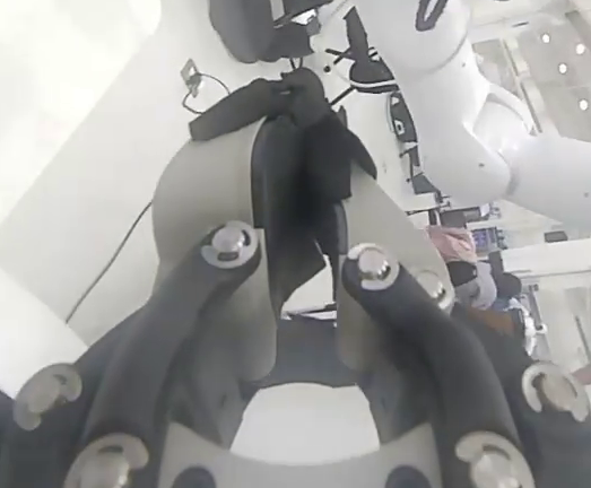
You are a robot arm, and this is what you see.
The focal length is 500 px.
Q: what depth is point (148, 392) at
Answer in a sentence.
A: The camera is 7.6 cm from point (148, 392).
Q: How far back from the lens is point (147, 6)? Tell me briefly.
A: 54.5 cm from the camera.
Q: Say whether point (62, 455) is located less than 20 cm from the camera that shot this. Return a boolean.
A: True
Q: What distance separates point (58, 476) from the camera? Answer in a sentence.
A: It's about 7.4 cm away.
